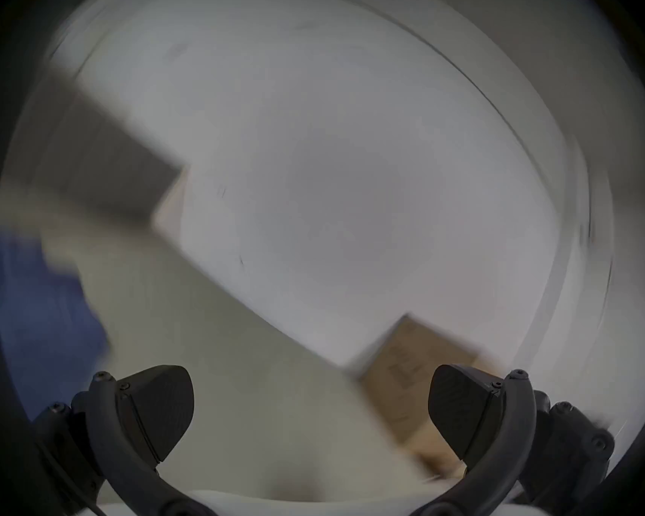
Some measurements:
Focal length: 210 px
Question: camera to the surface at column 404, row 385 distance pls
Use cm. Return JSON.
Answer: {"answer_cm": 82.7}

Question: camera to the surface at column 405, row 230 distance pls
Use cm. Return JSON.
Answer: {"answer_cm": 118.5}

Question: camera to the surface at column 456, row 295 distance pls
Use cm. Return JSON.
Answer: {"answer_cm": 123.6}

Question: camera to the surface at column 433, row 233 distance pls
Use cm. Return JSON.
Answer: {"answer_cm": 120.6}

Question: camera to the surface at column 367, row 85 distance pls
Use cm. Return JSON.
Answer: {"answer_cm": 113.9}

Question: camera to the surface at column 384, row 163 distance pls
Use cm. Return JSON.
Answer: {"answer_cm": 116.3}

